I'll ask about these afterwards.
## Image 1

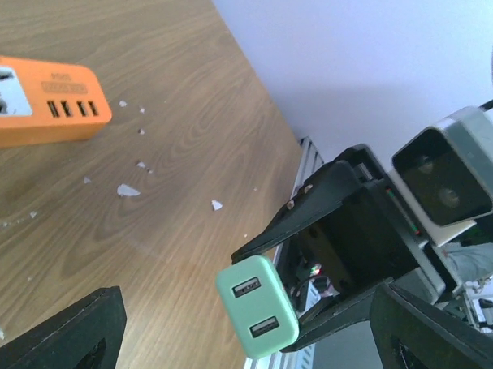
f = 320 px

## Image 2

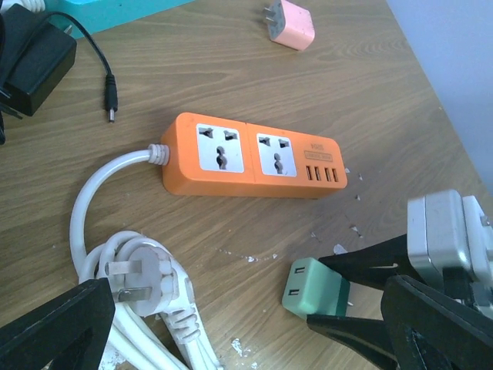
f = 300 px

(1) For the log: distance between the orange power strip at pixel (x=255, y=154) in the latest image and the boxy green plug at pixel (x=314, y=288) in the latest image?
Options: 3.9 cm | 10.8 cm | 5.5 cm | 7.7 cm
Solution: 10.8 cm
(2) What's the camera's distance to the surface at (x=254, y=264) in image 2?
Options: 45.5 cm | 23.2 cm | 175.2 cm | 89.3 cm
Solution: 23.2 cm
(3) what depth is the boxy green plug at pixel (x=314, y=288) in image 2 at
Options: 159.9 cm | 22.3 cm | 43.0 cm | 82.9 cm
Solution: 22.3 cm
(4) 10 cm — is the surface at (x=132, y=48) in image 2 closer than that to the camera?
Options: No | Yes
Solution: No
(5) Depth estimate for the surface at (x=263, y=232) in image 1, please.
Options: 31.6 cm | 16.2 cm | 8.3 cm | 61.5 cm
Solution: 16.2 cm
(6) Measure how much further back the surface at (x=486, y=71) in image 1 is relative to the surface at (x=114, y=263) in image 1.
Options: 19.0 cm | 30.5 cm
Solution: 30.5 cm
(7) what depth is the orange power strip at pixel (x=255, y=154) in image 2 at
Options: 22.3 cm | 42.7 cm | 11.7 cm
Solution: 22.3 cm
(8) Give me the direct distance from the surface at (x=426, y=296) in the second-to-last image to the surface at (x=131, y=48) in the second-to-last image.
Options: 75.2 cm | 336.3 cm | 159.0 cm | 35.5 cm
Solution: 35.5 cm
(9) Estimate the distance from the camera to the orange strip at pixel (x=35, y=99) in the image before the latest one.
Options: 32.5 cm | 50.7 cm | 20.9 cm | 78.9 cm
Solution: 20.9 cm
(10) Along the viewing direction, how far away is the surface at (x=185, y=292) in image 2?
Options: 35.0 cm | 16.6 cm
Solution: 16.6 cm
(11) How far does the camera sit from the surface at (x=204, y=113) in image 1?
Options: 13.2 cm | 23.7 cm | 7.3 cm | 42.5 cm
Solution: 42.5 cm
